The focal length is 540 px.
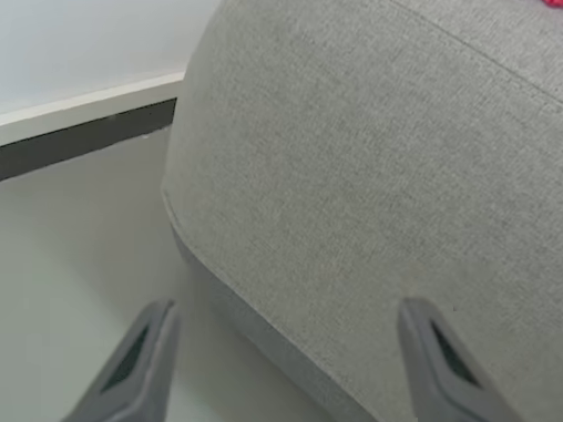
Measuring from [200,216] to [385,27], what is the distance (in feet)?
0.590

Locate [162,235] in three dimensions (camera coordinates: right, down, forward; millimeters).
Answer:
(-126, 27, 577)

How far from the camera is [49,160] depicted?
1.964 ft

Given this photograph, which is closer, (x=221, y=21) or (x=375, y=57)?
(x=375, y=57)

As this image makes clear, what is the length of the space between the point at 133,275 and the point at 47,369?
129mm

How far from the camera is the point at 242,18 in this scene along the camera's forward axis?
0.338 meters

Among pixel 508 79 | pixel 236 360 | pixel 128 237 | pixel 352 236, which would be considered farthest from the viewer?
pixel 128 237

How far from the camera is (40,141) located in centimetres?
57.5

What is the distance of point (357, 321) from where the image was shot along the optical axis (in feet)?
1.079

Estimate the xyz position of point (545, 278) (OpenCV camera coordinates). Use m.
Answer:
(0.126, 0.032, 0.254)

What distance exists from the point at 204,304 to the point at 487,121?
0.338 m

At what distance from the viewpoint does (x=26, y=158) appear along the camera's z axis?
574 mm

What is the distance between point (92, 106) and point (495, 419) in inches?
23.42

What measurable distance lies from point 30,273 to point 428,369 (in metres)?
0.476

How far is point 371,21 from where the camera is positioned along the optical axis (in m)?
0.295

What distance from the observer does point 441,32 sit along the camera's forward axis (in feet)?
0.929

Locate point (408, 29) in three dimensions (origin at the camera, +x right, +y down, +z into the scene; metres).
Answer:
(0.065, -0.092, 0.288)

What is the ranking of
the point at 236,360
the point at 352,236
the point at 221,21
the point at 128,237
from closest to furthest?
the point at 352,236 < the point at 221,21 < the point at 236,360 < the point at 128,237

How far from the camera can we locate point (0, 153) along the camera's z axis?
0.545m

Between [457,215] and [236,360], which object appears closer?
[457,215]

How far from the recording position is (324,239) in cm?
32.4

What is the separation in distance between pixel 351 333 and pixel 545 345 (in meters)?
0.115

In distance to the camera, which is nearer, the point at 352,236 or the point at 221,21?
the point at 352,236
